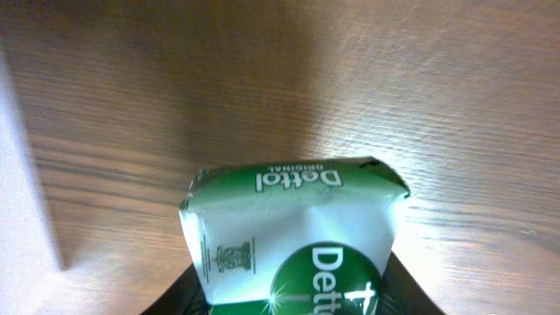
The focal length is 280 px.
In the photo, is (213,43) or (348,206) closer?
(348,206)

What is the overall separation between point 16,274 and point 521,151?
0.279 meters

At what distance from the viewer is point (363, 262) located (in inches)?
2.50

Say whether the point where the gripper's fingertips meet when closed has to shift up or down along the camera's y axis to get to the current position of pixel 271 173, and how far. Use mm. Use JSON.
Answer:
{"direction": "up", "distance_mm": 31}

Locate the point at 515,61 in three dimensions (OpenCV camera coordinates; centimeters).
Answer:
(9.2, -3.7, 10.9)

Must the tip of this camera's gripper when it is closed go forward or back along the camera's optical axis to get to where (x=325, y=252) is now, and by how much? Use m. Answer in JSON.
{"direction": "back", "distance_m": 0.032}

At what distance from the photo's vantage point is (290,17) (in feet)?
0.334

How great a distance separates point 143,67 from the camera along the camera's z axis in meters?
0.111

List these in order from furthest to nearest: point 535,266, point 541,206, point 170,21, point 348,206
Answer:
point 535,266
point 541,206
point 170,21
point 348,206

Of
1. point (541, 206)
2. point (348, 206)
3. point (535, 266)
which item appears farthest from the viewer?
point (535, 266)

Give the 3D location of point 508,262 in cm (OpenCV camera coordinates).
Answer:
(13.4, 6.2, 16.3)

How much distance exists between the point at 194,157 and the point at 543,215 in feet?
0.589

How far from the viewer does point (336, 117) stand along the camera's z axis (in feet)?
0.395

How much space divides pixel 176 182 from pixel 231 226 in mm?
86

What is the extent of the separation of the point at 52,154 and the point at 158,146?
51 millimetres

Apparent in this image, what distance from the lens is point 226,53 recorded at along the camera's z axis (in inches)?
4.26

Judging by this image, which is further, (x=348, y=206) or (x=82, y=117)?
(x=82, y=117)

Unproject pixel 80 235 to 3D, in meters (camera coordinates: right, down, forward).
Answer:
(-0.108, 0.044, 0.155)

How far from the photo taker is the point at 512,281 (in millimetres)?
171

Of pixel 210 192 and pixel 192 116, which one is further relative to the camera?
pixel 192 116

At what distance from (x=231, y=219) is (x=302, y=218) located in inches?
0.59

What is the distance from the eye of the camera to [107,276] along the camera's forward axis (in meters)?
0.170

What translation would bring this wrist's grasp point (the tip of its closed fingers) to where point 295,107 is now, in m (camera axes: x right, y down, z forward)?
(0.008, -0.055, 0.024)

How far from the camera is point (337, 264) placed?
0.063m

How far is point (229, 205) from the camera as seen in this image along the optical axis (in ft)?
0.198

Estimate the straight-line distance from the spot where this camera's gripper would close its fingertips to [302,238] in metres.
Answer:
0.038

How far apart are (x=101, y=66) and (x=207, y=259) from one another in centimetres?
9.3
